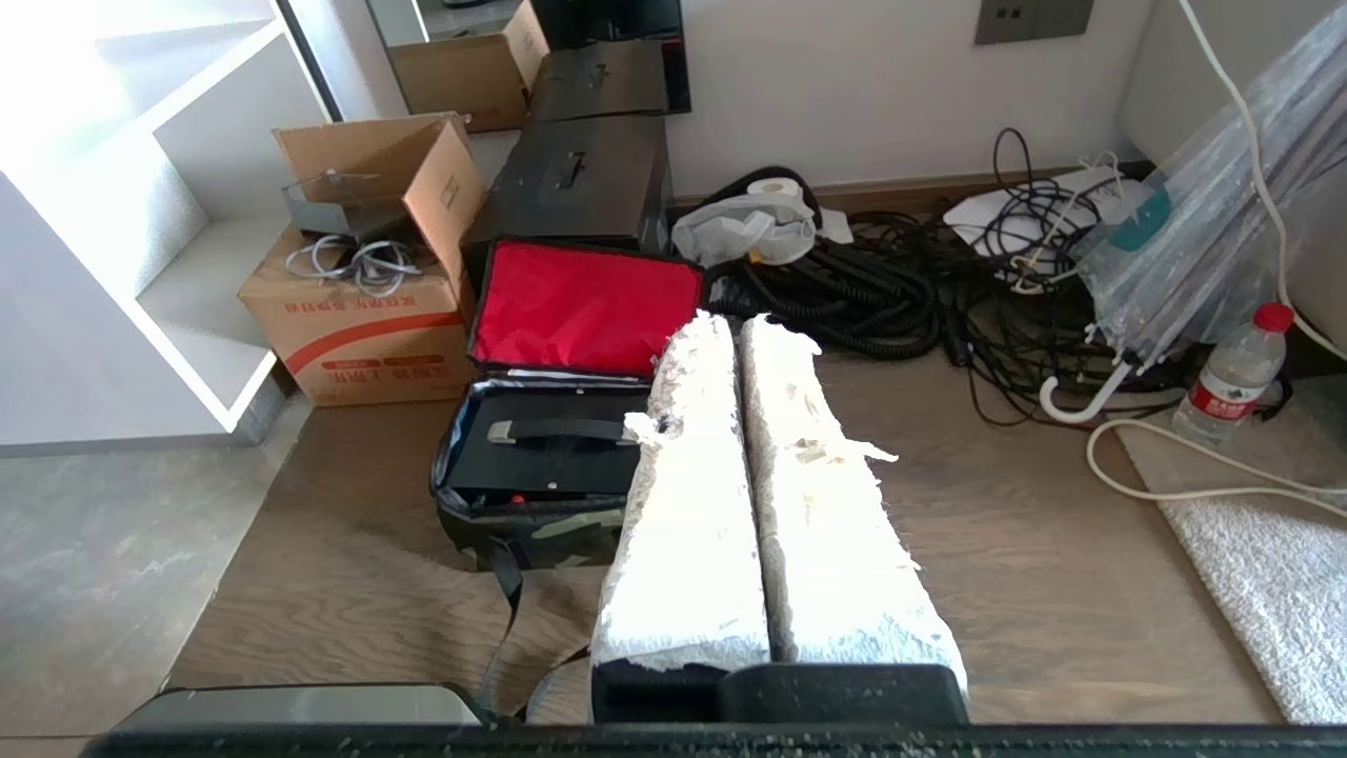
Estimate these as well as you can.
The span of the plastic bottle seen at x=1246, y=359 along its longest direction is 20.1 centimeters.
The distance between the lens and the case seen at x=586, y=306 is 89.0 centimeters.
The range from the camera to the plastic bottle seen at x=1246, y=359 is 78.2 centimeters.
